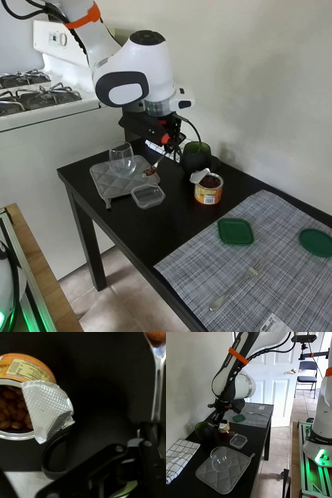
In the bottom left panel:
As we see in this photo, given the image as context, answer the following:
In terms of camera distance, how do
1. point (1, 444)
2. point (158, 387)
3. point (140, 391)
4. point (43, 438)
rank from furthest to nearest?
point (1, 444) > point (140, 391) > point (43, 438) > point (158, 387)

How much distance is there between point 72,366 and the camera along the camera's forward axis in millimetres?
266

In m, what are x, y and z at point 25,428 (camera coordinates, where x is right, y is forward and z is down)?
(-0.070, 0.272, 0.017)

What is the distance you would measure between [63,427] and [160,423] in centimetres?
13.0

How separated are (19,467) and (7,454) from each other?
42 millimetres

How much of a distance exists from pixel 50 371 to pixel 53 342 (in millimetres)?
37

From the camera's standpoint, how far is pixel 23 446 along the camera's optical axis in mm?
371

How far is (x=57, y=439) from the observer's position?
0.31 meters

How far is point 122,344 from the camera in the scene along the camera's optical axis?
0.24m

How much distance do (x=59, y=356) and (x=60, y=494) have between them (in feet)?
0.66

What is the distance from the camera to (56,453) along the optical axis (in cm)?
36.2

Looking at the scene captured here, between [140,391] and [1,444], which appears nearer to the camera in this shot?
[140,391]

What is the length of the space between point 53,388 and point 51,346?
6.0cm

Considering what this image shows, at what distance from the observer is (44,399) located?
0.721 feet

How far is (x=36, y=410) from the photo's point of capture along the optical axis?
0.737 feet

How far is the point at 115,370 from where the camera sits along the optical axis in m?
0.27

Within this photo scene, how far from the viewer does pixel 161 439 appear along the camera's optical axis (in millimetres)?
155

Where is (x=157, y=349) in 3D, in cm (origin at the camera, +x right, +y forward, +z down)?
(5.6, 14.6, -4.9)

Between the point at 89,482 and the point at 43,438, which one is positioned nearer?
the point at 89,482

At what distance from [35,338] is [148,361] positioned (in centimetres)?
14.0

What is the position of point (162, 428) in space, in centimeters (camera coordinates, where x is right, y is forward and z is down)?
(6.2, 15.2, 1.0)

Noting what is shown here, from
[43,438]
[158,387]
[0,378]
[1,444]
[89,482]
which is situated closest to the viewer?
[89,482]

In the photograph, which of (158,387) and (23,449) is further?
(23,449)
